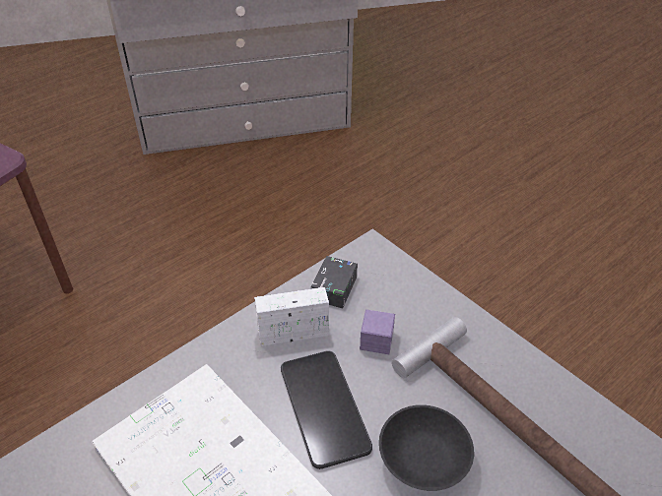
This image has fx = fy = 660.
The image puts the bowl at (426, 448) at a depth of 76.0cm.
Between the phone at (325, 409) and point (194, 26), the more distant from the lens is point (194, 26).
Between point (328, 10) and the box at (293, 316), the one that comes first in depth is the box at (293, 316).
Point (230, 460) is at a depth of 73.7cm.
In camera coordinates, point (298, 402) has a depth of 79.8cm.
